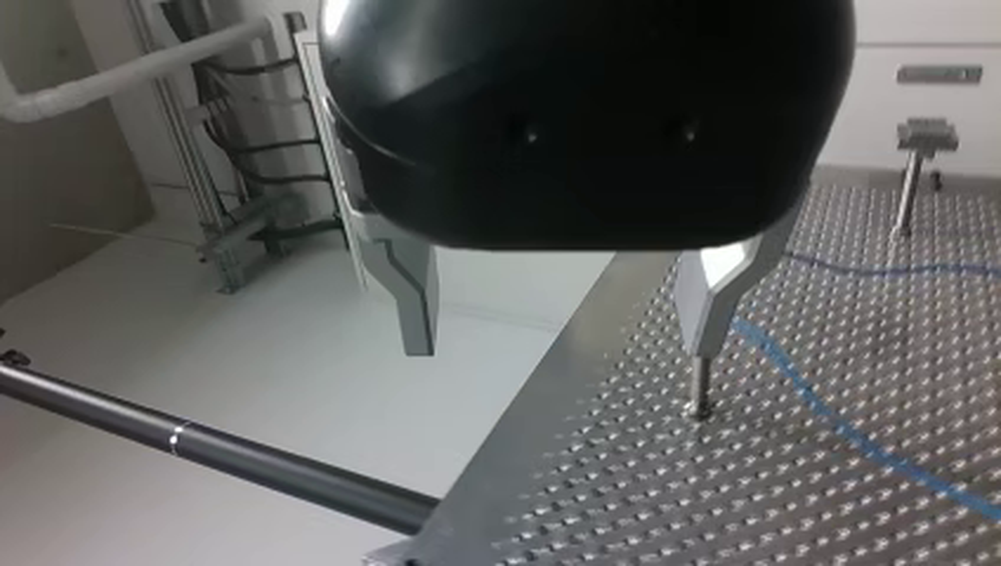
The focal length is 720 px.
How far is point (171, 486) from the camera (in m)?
1.525
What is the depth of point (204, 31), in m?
1.913
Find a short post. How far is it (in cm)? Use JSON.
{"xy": [699, 390], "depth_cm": 50.2}
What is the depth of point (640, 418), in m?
0.515
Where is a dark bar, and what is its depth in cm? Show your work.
Pixel: (237, 453)
Opposite edges: (205, 466), (218, 431)
Size in pixels = sqrt((218 - 205)^2 + (466 - 431)^2) = 37 px
Actual size: about 2.9 cm
Distance = focal length * actual size / size in pixels = 720 * 2.9 / 37 = 56.4 cm
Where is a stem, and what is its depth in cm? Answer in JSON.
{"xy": [928, 133], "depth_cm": 61.6}
